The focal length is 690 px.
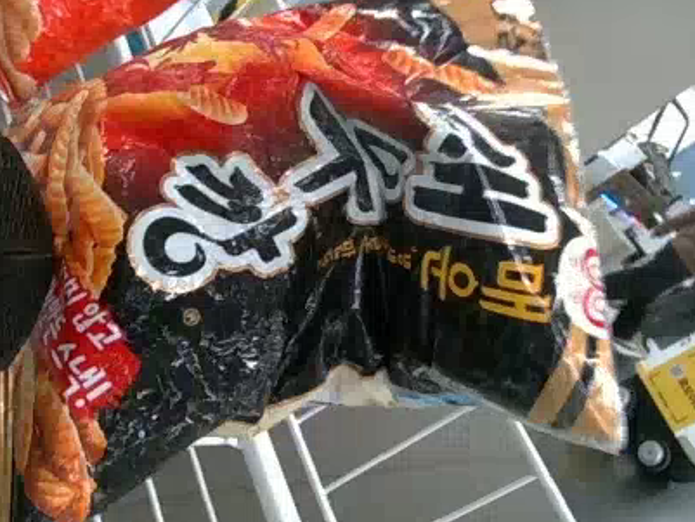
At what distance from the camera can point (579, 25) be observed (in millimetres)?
1478

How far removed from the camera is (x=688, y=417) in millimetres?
3799

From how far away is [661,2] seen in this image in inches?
59.95

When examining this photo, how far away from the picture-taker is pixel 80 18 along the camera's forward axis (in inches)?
10.71

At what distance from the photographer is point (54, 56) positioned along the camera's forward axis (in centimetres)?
27.2

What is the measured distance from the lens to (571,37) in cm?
149.8

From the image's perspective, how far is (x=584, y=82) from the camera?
1657mm

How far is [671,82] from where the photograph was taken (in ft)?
5.909

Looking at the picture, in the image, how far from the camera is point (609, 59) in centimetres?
161.7
